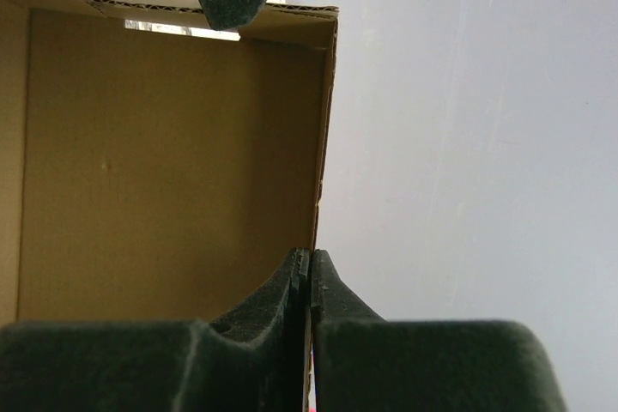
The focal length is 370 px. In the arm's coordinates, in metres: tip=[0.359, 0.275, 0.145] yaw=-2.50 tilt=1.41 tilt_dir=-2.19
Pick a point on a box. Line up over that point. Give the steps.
Box: pixel (143, 135)
Going straight down, the gripper lands at: (61, 230)
Error right in the picture: about 0.029 m
Error up in the picture: about 0.034 m
Picture right, in the arm's axes = (cos(yaw), sin(yaw)) = (cos(-2.50), sin(-2.50)) = (-0.801, -0.598)
Picture up, in the arm's axes = (-sin(yaw), cos(yaw)) = (0.598, -0.801)
Move = error right * picture right + error up * picture up = 0.029 * (-0.801, -0.598) + 0.034 * (0.598, -0.801) = (-0.003, -0.045) m
New position = tip + move = (0.359, 0.275) + (-0.003, -0.045) = (0.356, 0.230) m
Distance to move = sqrt((-0.003)^2 + (-0.045)^2) = 0.045 m
Lined up already (within 0.02 m)? 0.045 >= 0.02, so no
